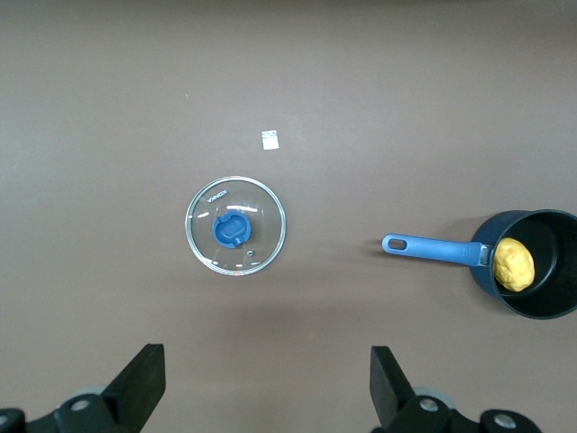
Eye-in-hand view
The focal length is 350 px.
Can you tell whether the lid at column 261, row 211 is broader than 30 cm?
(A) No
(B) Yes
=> (A)
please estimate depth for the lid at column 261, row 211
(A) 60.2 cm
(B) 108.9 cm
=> (A)
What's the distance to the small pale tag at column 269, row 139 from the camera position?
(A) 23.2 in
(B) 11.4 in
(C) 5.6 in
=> (A)
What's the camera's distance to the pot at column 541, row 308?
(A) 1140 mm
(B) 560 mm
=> (B)
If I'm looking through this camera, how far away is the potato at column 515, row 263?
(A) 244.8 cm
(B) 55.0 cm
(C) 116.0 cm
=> (B)
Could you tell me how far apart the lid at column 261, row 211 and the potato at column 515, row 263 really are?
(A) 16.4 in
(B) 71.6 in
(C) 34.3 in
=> (A)
